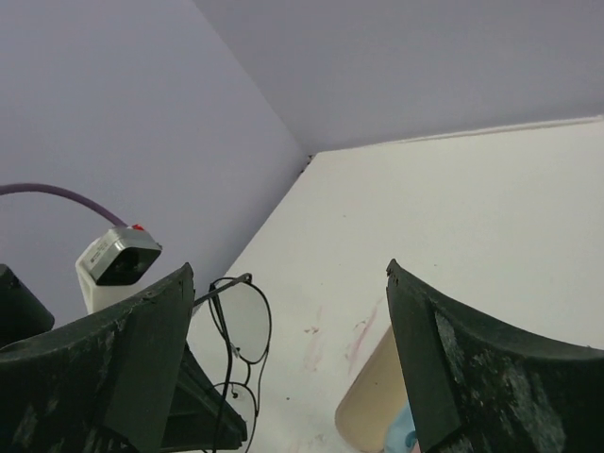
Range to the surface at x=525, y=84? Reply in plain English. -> The range from the camera to the surface at x=525, y=84 is 21.8 inches.
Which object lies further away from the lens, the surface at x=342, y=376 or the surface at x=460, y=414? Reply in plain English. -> Out of the surface at x=342, y=376 and the surface at x=460, y=414, the one further from the camera is the surface at x=342, y=376.
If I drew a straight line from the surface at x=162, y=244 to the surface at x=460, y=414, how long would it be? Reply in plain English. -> Taking depth into account, the surface at x=162, y=244 and the surface at x=460, y=414 are 29.5 inches apart.
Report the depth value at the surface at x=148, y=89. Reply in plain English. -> The camera depth at the surface at x=148, y=89 is 28.2 inches.
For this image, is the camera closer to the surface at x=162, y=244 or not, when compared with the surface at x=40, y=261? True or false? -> False.
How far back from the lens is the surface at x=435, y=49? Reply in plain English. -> The image puts the surface at x=435, y=49 at a depth of 22.9 inches.
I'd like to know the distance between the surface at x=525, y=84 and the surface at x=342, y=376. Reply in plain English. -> From the surface at x=525, y=84 to the surface at x=342, y=376 it is 19.7 inches.
